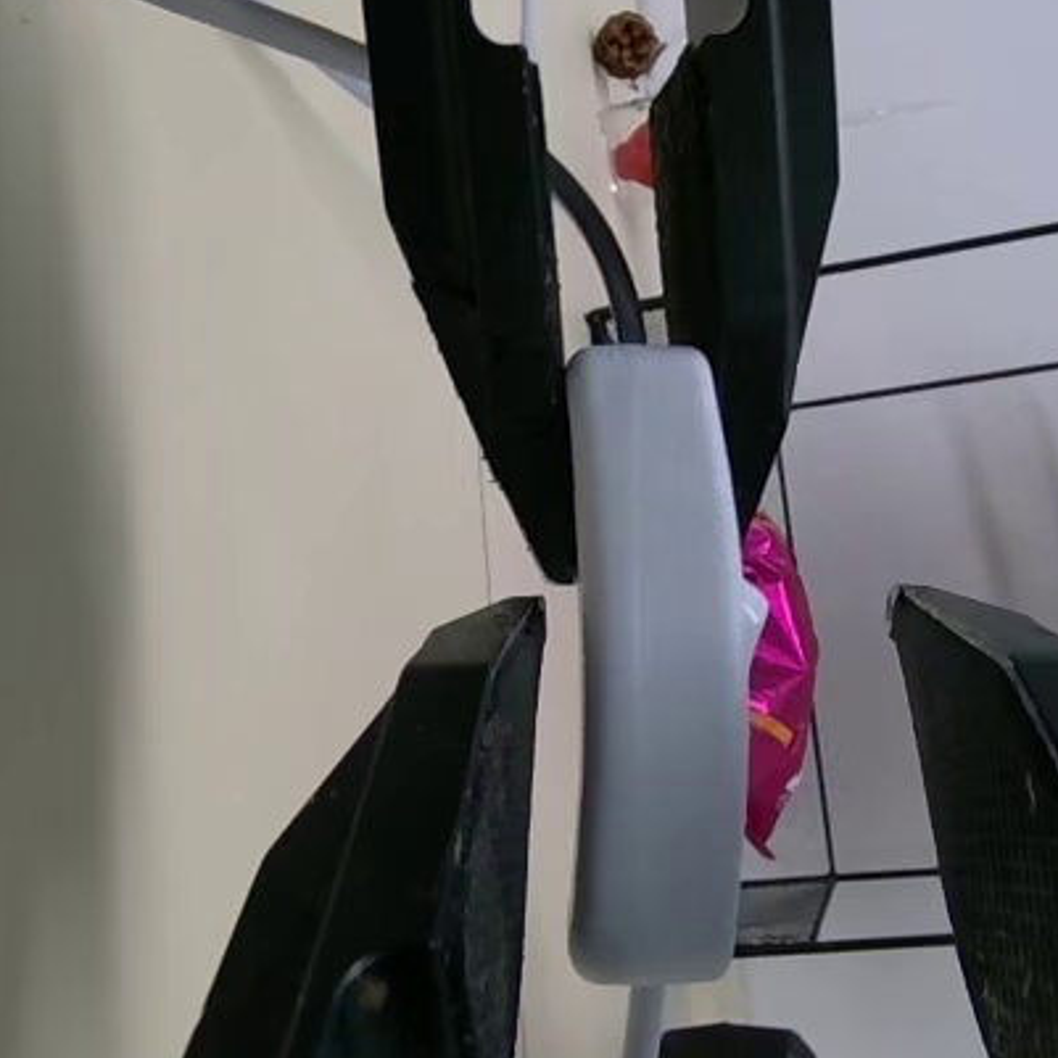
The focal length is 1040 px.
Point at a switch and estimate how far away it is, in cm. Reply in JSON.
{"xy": [658, 666], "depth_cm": 8.4}
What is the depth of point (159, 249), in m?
0.182
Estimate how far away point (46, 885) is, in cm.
13.8
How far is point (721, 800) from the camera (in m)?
0.084
